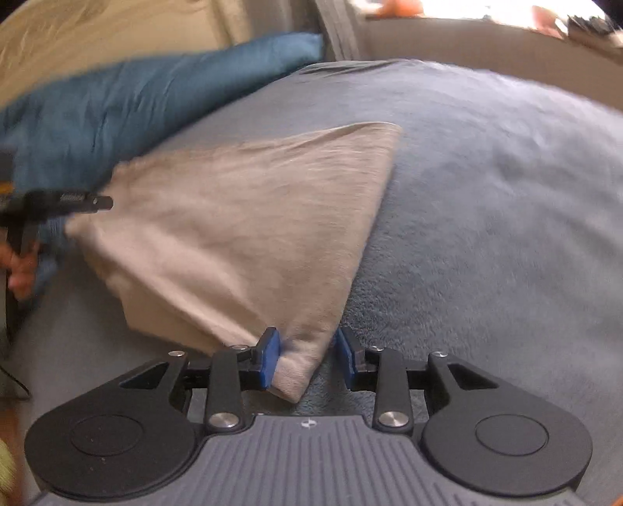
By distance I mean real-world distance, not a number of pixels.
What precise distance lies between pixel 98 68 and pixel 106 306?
0.875 metres

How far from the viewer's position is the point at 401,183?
0.235 meters

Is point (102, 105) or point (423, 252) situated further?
point (102, 105)

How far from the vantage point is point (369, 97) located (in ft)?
1.348

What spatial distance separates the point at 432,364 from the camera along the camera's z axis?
80 millimetres

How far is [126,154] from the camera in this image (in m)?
0.498

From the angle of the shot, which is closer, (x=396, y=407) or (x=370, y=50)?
(x=396, y=407)

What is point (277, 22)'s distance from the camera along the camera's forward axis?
41.15 inches

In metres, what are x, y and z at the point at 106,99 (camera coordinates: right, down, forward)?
(-0.496, -0.415, 0.497)

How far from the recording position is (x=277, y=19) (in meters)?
1.038

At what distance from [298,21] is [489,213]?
143.7cm

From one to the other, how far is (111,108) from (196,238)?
575 mm

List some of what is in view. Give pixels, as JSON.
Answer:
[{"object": "folded tan cloth", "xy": [249, 217]}]

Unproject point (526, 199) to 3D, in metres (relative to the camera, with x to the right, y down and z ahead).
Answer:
(0.181, -0.056, 0.187)

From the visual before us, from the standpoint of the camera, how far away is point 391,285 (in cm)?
17.3

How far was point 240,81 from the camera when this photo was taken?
2.045 ft

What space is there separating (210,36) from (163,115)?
776 mm

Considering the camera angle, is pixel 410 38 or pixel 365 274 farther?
pixel 410 38
